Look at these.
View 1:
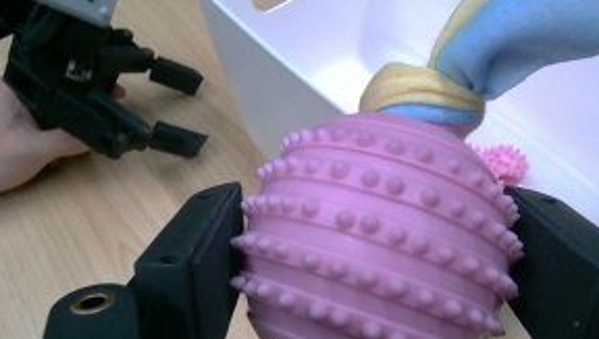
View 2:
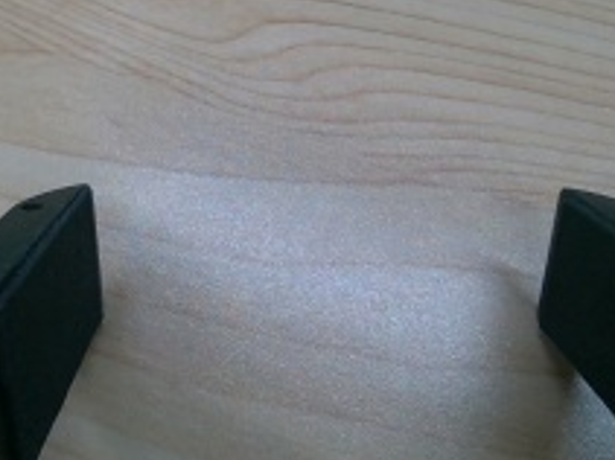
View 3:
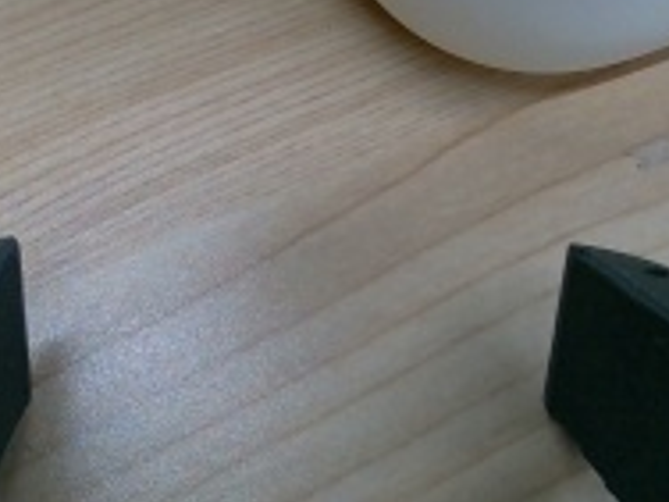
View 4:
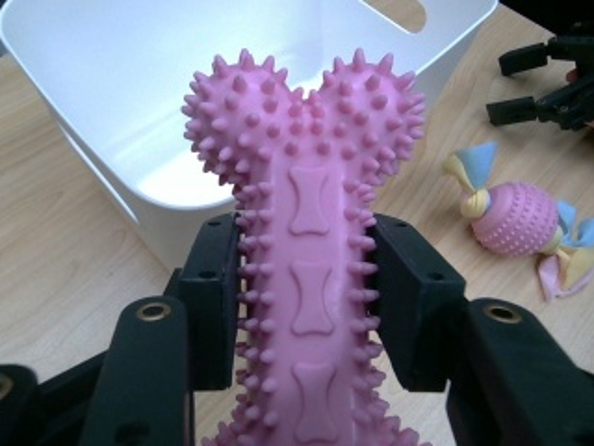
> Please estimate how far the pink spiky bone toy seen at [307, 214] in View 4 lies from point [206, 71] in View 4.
Measured in 3D, the distance from the pink spiky bone toy seen at [307, 214] in View 4 to point [206, 71] in View 4 is 0.310 metres.
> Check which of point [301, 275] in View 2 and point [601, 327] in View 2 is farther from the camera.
Of the pair point [301, 275] in View 2 and point [601, 327] in View 2, the one farther out is point [301, 275] in View 2.
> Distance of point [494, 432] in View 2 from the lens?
The photo places point [494, 432] in View 2 at a depth of 0.098 metres.
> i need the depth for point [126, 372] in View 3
The estimated depth of point [126, 372] in View 3 from the camera is 0.104 metres.
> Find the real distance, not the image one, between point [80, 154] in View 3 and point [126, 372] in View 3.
The direct distance between point [80, 154] in View 3 and point [126, 372] in View 3 works out to 0.037 metres.
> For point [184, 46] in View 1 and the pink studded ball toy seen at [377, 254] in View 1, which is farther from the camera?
Between point [184, 46] in View 1 and the pink studded ball toy seen at [377, 254] in View 1, the object deeper in the scene is point [184, 46] in View 1.
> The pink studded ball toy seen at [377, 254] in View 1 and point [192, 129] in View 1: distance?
The distance from the pink studded ball toy seen at [377, 254] in View 1 to point [192, 129] in View 1 is 0.336 metres.
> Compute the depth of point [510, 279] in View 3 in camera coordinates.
The camera sees point [510, 279] in View 3 at a depth of 0.120 metres.
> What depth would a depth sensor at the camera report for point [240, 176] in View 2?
Point [240, 176] in View 2 has a depth from the camera of 0.114 metres.
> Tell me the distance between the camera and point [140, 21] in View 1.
Point [140, 21] in View 1 is at a depth of 0.487 metres.
